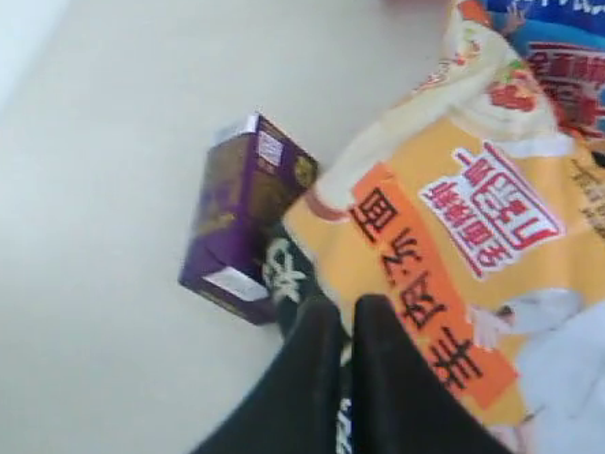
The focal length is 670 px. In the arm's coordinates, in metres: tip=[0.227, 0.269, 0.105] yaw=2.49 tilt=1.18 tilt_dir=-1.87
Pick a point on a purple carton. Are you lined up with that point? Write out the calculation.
Purple carton: pixel (256, 175)
Going straight down, the gripper lands at: (534, 446)
Offset right in the picture ≈ -0.113 m
Offset up in the picture ≈ 0.141 m
Picture right, in the arm's axes = (cos(yaw), sin(yaw)) = (cos(2.49), sin(2.49)) = (-0.795, 0.606)
Picture up, in the arm's axes = (-sin(yaw), cos(yaw)) = (-0.606, -0.795)
Move = offset right × picture right + offset up × picture up = -0.113 × (-0.795, 0.606) + 0.141 × (-0.606, -0.795) = (0.004, -0.181) m
Target = tip + move = (0.227, 0.269) + (0.004, -0.181) = (0.231, 0.088) m
Distance to move = √(0.004² + (-0.181)²) = 0.181 m
Lined up (within 0.02 m)? 0.181 ≥ 0.02, so no
